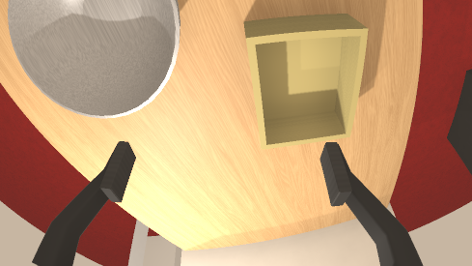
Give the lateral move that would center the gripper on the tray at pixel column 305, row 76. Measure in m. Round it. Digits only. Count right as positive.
+0.08
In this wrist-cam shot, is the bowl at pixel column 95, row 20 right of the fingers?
No
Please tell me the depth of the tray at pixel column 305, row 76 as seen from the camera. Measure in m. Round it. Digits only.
0.25
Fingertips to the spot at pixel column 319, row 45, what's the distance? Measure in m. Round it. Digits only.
0.16
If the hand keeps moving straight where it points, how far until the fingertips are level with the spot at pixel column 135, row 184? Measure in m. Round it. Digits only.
0.12
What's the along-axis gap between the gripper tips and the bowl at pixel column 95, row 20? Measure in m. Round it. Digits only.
0.13
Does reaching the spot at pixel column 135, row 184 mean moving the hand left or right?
left
